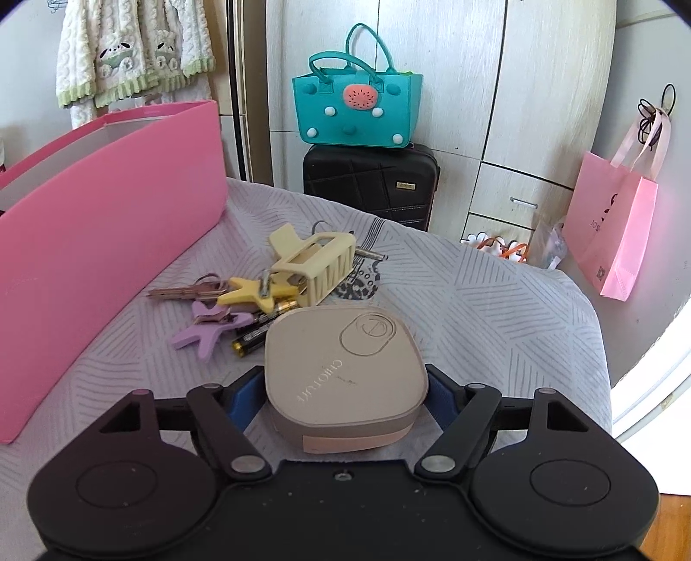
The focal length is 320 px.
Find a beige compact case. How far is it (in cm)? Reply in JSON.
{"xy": [341, 367], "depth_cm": 12.2}
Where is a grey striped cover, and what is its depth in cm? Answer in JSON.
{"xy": [497, 311], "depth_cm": 21.0}
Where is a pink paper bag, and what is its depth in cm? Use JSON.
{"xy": [613, 233], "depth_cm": 46.6}
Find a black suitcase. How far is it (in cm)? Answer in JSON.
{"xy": [371, 181], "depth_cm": 78.7}
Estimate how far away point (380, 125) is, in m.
0.719
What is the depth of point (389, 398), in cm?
11.2
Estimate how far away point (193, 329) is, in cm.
18.1
